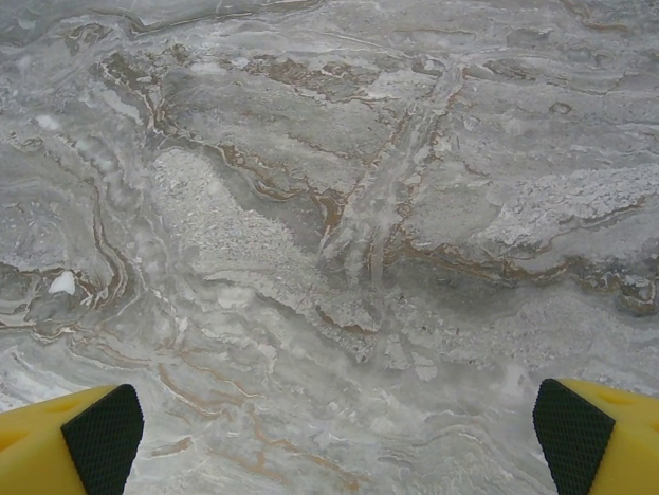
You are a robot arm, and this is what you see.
Between point (6, 311) and point (364, 300), what's closest to the camera?
Answer:
point (364, 300)
Does point (72, 59) appear deeper in the image than point (199, 387)?
Answer:
yes
What's the distance from my viewpoint to point (136, 466)?
Answer:
23.2cm
How far is point (67, 258) to point (199, 387)?
Answer:
15.2cm
Estimate the camera's range to point (633, 196).
Answer:
25.1cm
camera to point (67, 258) distance pls
Answer:
30.6cm
